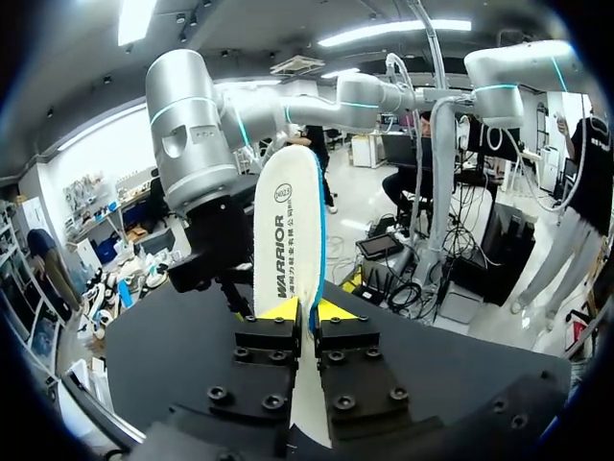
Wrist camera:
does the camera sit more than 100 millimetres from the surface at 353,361 no
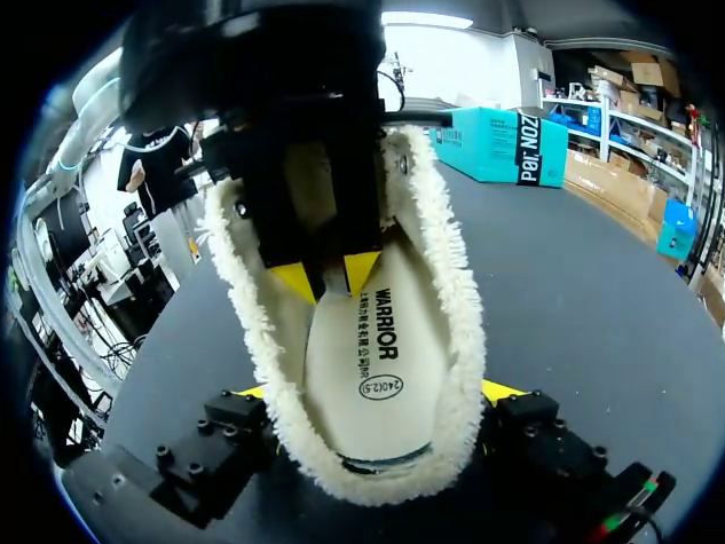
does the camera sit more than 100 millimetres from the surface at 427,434 no
